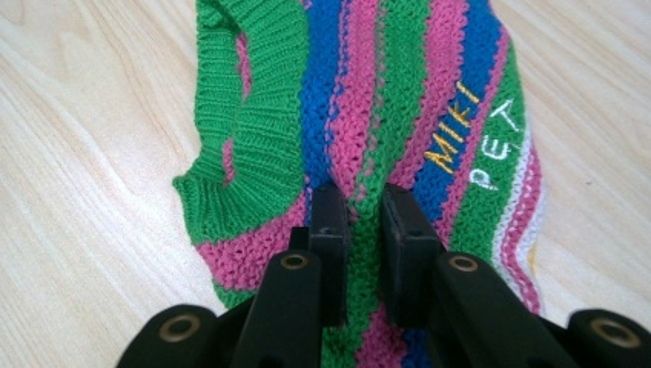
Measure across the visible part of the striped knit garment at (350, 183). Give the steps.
Physical size: about 13.6 cm
Edge pixels: (174, 183), (539, 183)
Size in the image = 539 - 174 = 365 px
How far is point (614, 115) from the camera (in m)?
0.151
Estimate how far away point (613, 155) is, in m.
0.148
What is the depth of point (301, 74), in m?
0.107
